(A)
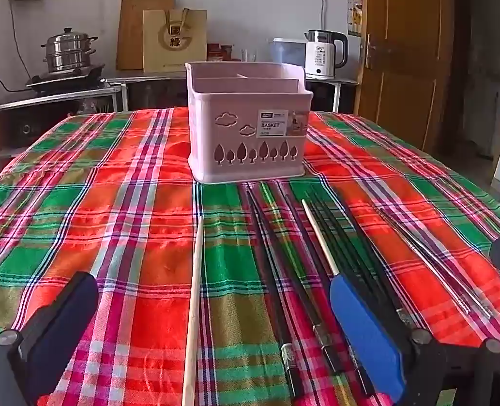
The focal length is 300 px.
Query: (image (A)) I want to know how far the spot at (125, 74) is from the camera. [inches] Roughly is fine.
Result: That's 49 inches.
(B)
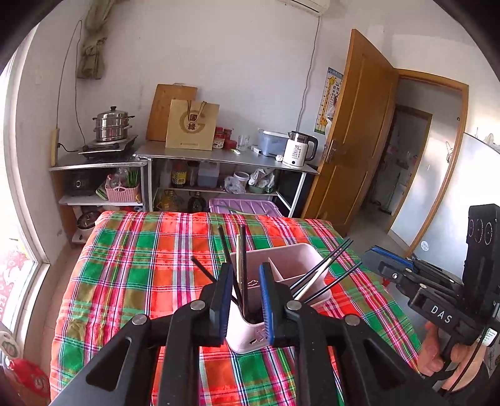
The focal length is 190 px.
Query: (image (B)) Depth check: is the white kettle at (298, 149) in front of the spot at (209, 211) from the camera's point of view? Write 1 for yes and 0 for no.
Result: 1
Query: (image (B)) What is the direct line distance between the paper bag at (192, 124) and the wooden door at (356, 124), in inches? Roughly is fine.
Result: It's about 47 inches.
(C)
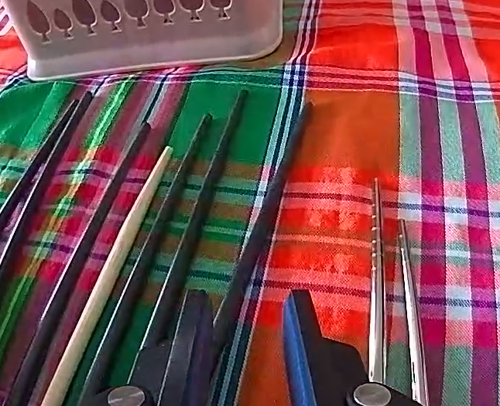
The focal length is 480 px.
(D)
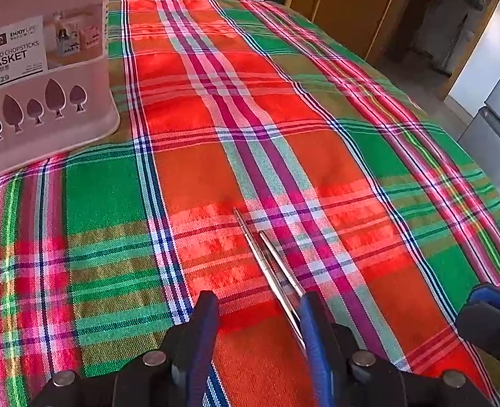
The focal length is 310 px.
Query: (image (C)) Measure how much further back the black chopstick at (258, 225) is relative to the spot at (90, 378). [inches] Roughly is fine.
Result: It's 1 inch deeper.
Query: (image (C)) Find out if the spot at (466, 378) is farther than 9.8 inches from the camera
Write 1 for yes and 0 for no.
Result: 0
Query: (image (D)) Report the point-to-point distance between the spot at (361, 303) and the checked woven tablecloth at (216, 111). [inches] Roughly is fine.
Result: They're about 6 inches apart.
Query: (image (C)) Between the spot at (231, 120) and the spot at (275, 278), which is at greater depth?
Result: The spot at (231, 120) is further away.
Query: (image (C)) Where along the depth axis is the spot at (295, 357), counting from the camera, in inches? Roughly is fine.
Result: That's 4 inches.
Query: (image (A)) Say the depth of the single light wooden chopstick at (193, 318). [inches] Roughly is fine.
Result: The single light wooden chopstick at (193, 318) sits about 7 inches away.
